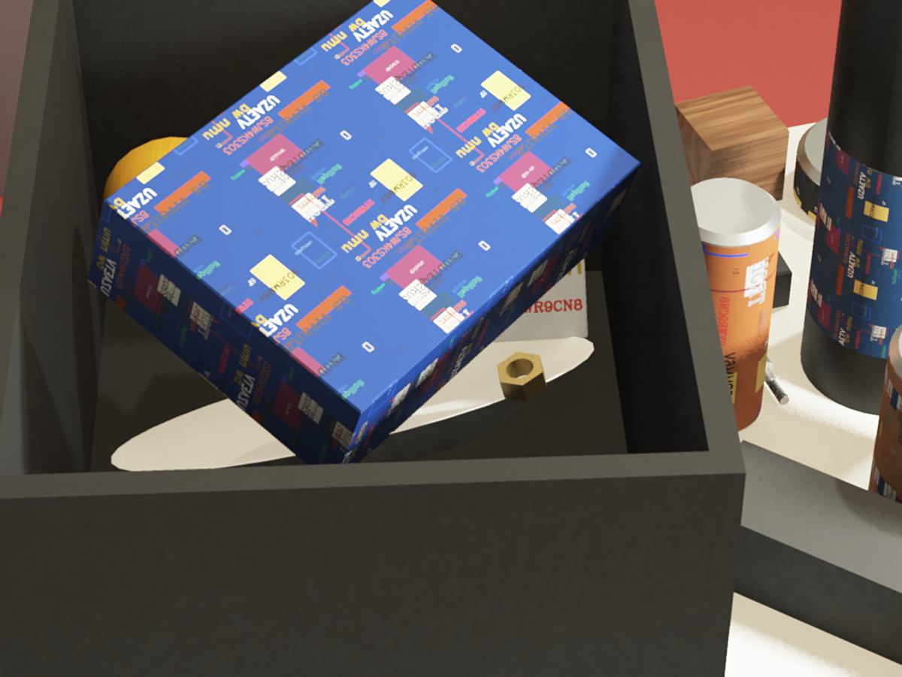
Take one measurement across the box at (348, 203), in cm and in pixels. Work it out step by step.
Actual size: about 15.1 cm
Edges: (248, 94), (481, 350)
Apparent size = sqrt((481 - 248)^2 + (350 - 94)^2) = 346 px
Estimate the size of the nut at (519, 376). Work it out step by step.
Actual size: about 2.0 cm
Edges: (499, 381), (543, 372)
Apparent size = sqrt((543 - 499)^2 + (381 - 372)^2) = 45 px
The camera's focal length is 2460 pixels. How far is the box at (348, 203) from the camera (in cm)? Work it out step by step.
Depth = focal length * actual size / apparent size = 2460 * 15.1 / 346 = 107.4 cm
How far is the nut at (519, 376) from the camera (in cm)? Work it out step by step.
Depth = focal length * actual size / apparent size = 2460 * 2.0 / 45 = 109.3 cm
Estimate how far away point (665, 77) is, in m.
1.14
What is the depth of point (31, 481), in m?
0.94
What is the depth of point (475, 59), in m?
1.12
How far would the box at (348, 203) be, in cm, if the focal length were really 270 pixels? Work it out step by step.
Depth = focal length * actual size / apparent size = 270 * 15.1 / 346 = 11.8 cm
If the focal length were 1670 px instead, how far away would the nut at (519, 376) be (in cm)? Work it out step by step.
Depth = focal length * actual size / apparent size = 1670 * 2.0 / 45 = 74.2 cm
